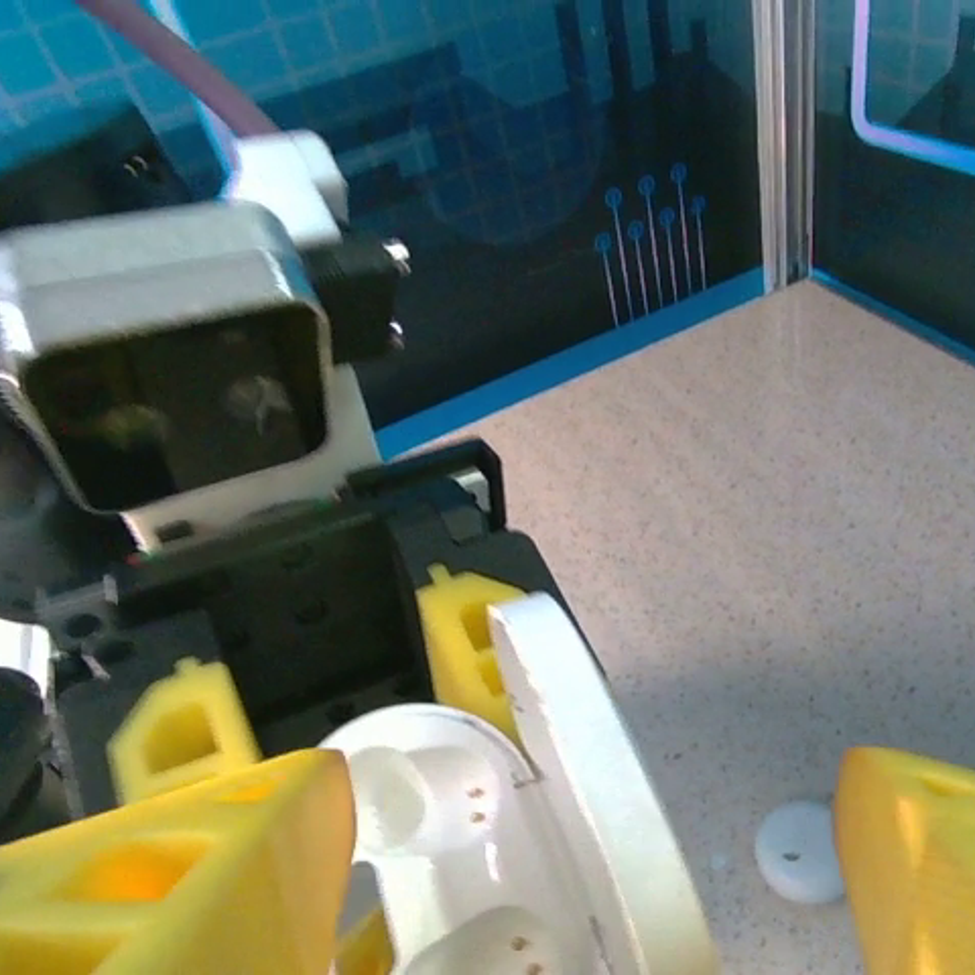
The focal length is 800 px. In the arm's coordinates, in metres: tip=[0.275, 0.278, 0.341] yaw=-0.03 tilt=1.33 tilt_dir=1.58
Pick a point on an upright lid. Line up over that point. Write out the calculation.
Upright lid: pixel (600, 793)
Spot straight below the gripper: (593, 791)
Error right in the image ≈ 0.001 m
Error up in the image ≈ -0.003 m
Image right, in the arm's axes = (cos(yaw), sin(yaw)) = (cos(-0.03), sin(-0.03)) = (1.000, -0.030)
Image up, in the arm's axes = (-sin(yaw), cos(yaw)) = (0.030, 1.000)
Move = error right · image right + error up · image up = 0.001 · (1.000, -0.030) + (-0.003) · (0.030, 1.000) = (0.001, -0.003) m
New position = tip + move = (0.275, 0.278) + (0.001, -0.003) = (0.276, 0.275) m
Distance to move = √(0.001² + (-0.003)²) = 0.003 m
Already lined up (within 0.02 m)? 0.003 < 0.02, so yes
